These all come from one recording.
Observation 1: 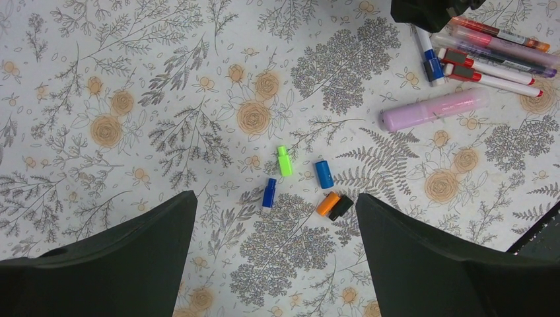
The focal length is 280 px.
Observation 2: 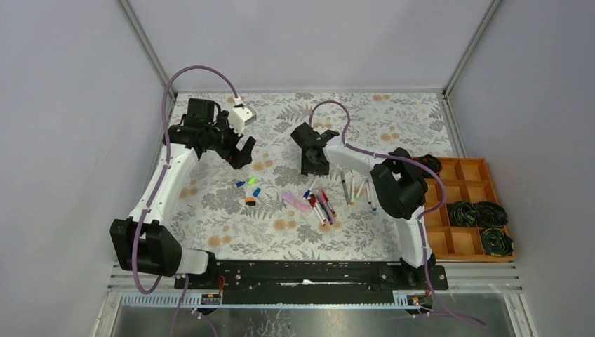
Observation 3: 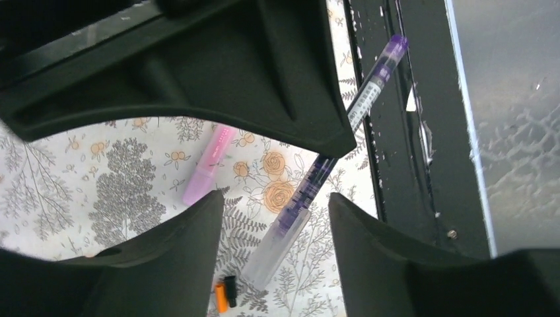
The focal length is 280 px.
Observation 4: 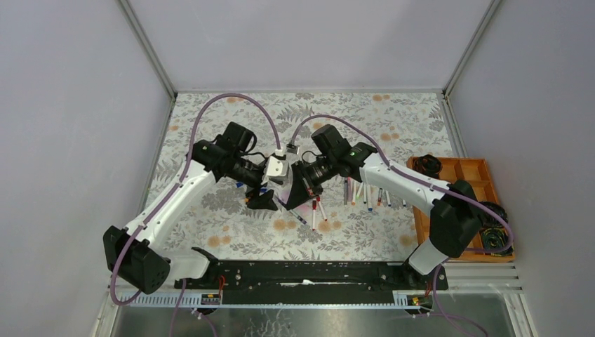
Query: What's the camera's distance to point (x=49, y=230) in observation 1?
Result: About 14.2 inches.
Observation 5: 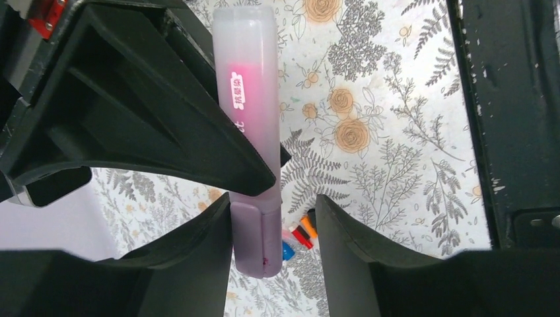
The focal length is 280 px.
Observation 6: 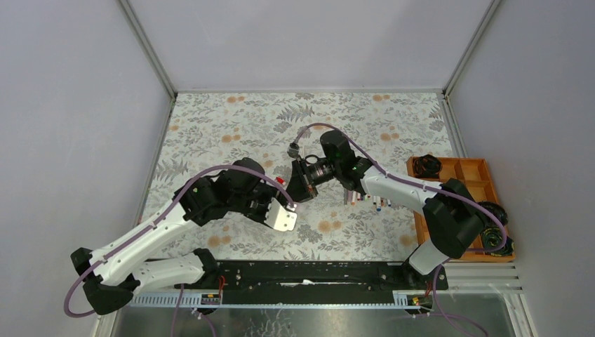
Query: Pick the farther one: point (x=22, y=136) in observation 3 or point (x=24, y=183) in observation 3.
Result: Point (x=24, y=183) in observation 3.
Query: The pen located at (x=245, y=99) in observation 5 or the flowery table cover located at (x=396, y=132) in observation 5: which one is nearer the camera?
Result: The pen.
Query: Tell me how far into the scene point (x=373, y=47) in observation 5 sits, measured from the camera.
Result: About 11.3 inches.
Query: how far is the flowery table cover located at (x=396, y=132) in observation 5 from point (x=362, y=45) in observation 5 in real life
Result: About 3.8 inches.
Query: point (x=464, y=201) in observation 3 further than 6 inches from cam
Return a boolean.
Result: True
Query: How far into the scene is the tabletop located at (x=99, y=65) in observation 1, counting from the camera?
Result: About 13.3 inches.
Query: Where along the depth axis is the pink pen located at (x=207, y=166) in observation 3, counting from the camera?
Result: About 12.7 inches.
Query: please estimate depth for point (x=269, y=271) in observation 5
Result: About 5.3 inches.
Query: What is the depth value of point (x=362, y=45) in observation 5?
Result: About 11.5 inches.
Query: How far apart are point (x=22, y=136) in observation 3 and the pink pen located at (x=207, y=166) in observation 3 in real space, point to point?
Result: About 10.0 inches.
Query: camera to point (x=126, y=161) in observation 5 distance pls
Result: About 4.7 inches.
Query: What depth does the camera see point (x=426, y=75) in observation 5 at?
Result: About 10.8 inches.
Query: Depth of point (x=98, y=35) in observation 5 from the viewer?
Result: About 3.6 inches.
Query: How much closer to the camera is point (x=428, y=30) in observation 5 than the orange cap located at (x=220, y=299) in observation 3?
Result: 2.4 inches.
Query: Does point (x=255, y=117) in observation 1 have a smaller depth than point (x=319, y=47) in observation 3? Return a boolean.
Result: False
